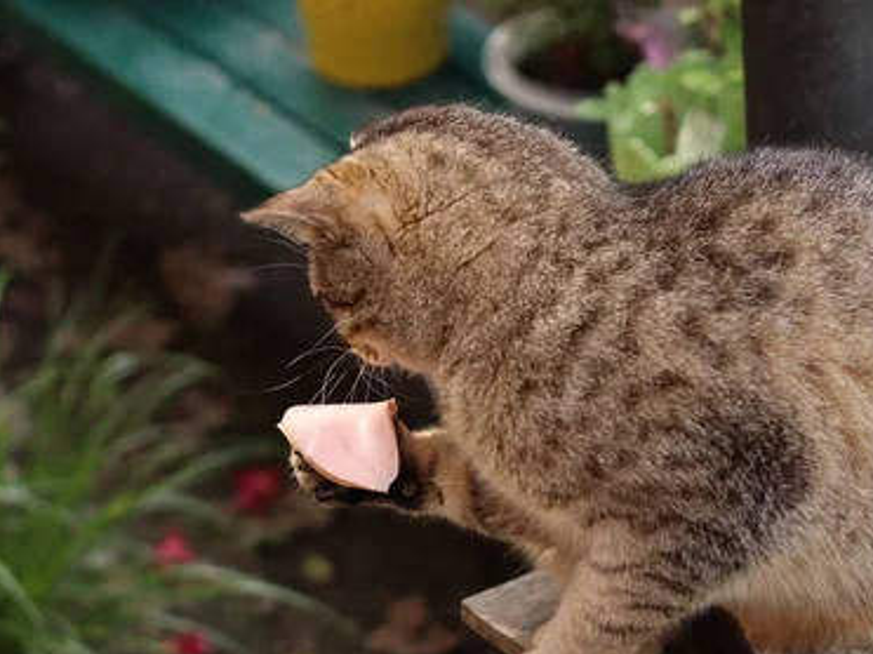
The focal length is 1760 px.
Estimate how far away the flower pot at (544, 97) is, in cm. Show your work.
Opposite edges: (536, 9), (596, 155)
True size ≈ 27.7 cm
Size in pixels = √((596 − 536)² + (155 − 9)²) = 158 px
Distance = focal length × true size ÷ size in pixels = 1760 × 27.7 ÷ 158 = 308.6 cm
